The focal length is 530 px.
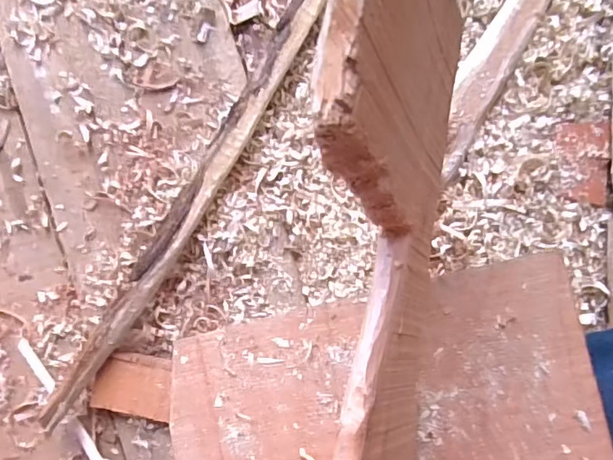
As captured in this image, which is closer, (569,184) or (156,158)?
(569,184)

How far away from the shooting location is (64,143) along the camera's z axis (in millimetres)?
461

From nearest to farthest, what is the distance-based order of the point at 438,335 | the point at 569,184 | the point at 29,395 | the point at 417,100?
the point at 417,100 < the point at 438,335 < the point at 569,184 < the point at 29,395

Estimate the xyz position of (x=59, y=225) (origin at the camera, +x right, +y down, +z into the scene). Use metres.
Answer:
(-0.191, 0.001, 0.456)

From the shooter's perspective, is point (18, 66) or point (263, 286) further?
point (18, 66)

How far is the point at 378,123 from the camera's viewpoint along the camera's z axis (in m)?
0.158

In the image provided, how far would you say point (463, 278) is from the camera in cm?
23.8

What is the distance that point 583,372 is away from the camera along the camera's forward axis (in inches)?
8.67

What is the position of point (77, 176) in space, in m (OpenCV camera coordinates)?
(-0.176, -0.037, 0.457)

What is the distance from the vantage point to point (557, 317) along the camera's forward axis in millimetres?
228

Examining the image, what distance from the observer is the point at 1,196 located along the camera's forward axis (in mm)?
468

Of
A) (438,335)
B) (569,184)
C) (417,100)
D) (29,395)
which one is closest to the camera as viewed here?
(417,100)

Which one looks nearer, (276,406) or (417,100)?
(417,100)

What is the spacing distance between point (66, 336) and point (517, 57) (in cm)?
41.6

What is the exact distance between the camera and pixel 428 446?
0.739 feet

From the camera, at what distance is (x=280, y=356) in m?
0.248

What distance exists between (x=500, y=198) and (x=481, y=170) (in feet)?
0.086

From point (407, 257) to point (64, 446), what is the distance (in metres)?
0.374

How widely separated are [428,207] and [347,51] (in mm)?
100

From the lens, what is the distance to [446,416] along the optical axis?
22.7 cm

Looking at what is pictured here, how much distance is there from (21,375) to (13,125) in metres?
0.199

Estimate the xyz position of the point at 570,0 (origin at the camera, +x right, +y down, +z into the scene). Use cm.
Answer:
(20.3, -17.3, 40.6)

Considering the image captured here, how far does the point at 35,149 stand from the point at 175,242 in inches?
5.60
